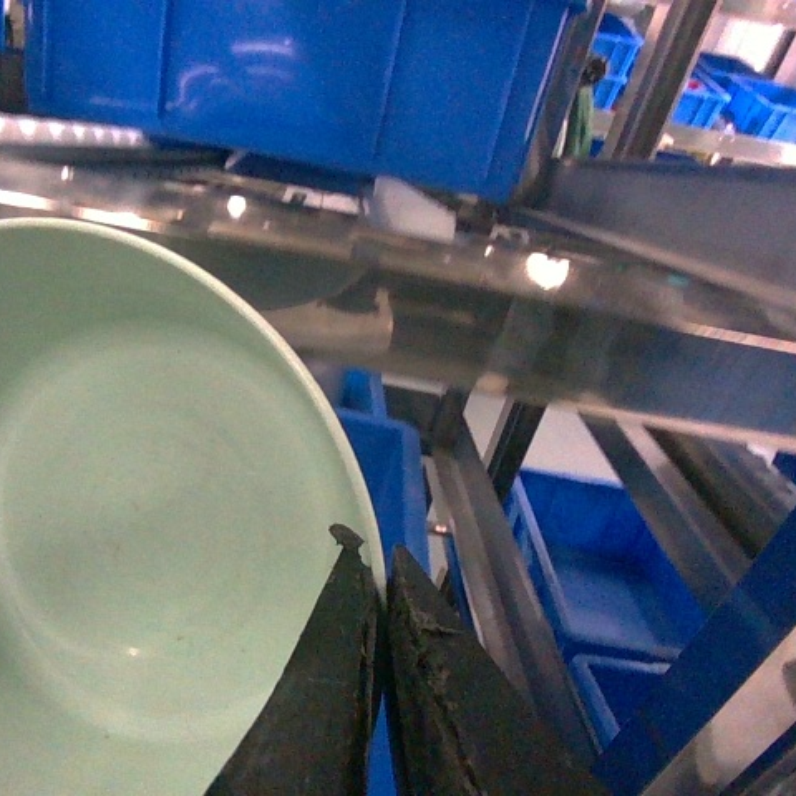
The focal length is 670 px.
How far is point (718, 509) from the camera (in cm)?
54.0
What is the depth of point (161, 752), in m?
0.143
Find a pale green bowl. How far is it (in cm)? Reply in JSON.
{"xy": [62, 476], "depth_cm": 15.3}
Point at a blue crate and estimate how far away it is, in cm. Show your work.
Pixel: (423, 92)
Opposite edges: (30, 100), (541, 100)
Apparent size = 541 − 30 = 511 px
Actual size ≈ 43.2 cm
Distance = focal length × actual size ÷ apparent size = 670 × 43.2 ÷ 511 = 56.6 cm
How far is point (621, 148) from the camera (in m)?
0.833
